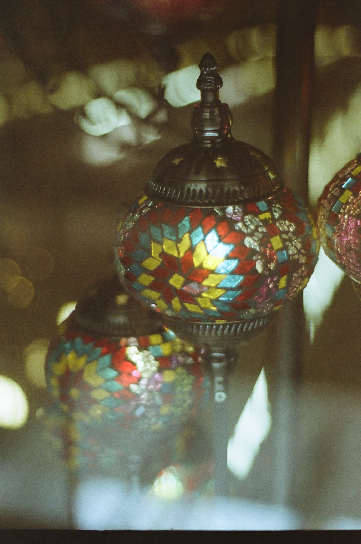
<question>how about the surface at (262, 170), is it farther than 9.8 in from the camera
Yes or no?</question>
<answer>Yes</answer>
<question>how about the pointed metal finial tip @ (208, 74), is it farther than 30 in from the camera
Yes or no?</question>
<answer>No</answer>
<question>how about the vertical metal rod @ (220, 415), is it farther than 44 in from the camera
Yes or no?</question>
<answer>No</answer>
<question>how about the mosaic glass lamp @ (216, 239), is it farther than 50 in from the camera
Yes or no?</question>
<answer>No</answer>
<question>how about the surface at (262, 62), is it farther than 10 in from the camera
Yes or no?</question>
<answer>Yes</answer>
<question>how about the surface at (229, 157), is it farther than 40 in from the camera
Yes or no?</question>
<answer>No</answer>
